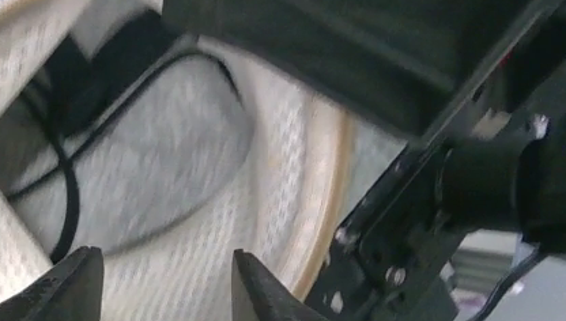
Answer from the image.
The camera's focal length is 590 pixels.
what depth is the spot at pixel x=343, y=148 at
[1] 34.3in
[2] 16.7in
[3] 8.1in
3
Assess if the spot at pixel x=22, y=312 is at a larger distance from the camera than the spot at pixel x=110, y=123.
[1] No
[2] Yes
1
Is the camera more than 6in away from the spot at pixel x=313, y=150?
[1] No
[2] Yes
2
